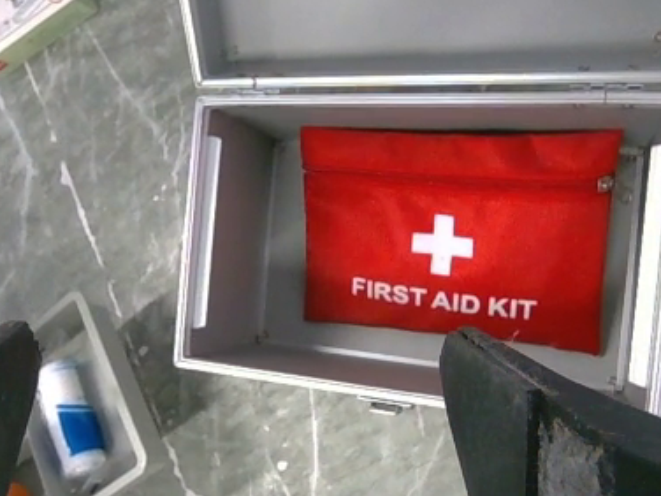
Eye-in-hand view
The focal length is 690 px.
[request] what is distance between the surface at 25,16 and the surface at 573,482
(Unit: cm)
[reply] 57.3 centimetres
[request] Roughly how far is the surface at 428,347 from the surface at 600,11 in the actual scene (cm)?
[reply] 23.0 centimetres
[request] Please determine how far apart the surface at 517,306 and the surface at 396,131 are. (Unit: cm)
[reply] 12.8 centimetres
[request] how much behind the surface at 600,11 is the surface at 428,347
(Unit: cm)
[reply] 12.5 centimetres
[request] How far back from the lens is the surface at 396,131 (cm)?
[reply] 43.0 centimetres
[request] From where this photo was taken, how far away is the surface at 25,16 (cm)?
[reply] 54.3 centimetres
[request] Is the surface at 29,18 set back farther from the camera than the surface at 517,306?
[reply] yes
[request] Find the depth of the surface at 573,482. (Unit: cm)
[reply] 9.5 centimetres
